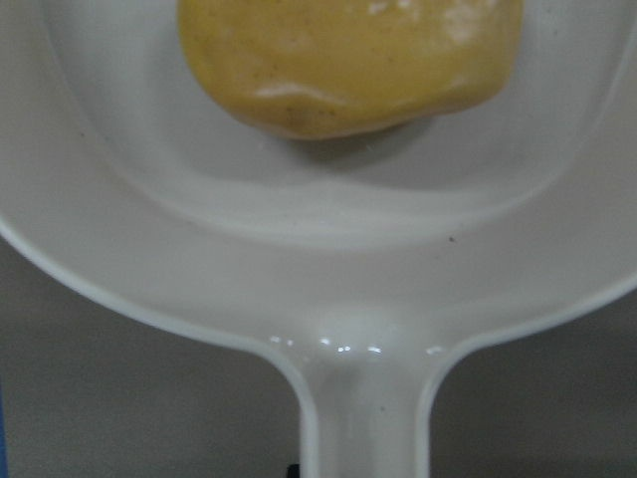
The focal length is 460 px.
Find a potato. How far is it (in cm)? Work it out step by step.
Position in the image: (348, 61)
Edges: (191, 70), (512, 70)
Size in the image = 512 - 191 = 321 px
Physical size ≈ 8.8 cm
Distance = focal length · physical size / size in the image = 460 · 8.8 / 321 = 12.6 cm
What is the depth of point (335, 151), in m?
0.166
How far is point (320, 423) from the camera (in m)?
0.133
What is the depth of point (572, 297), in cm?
12.3
